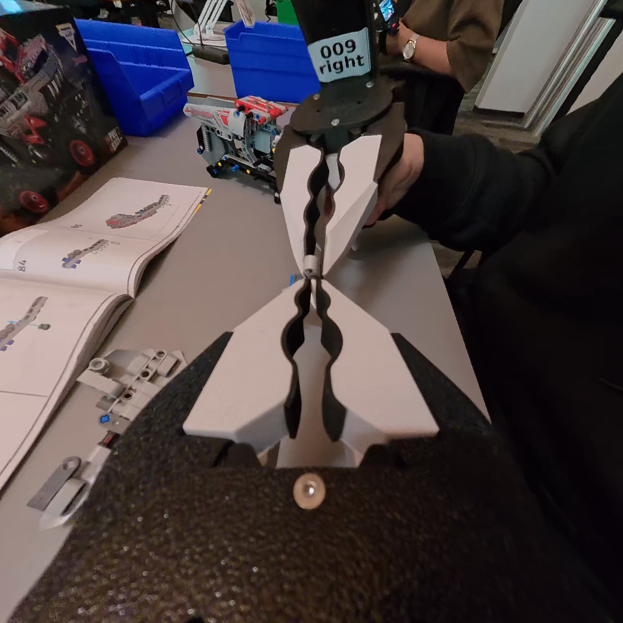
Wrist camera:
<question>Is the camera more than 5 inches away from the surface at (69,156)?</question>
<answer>Yes</answer>
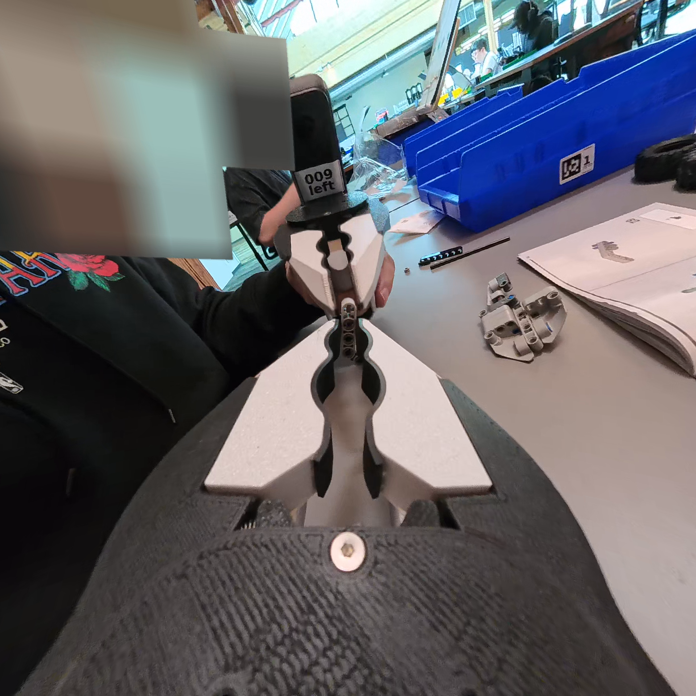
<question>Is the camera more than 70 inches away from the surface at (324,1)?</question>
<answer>Yes</answer>
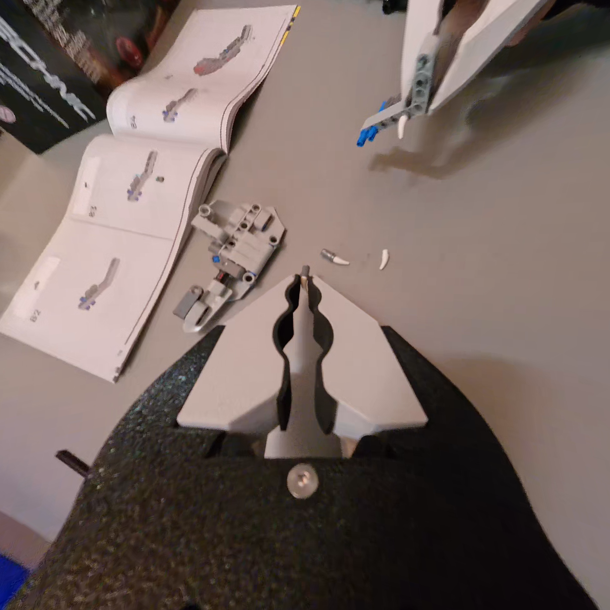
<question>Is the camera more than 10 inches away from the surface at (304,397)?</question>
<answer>No</answer>
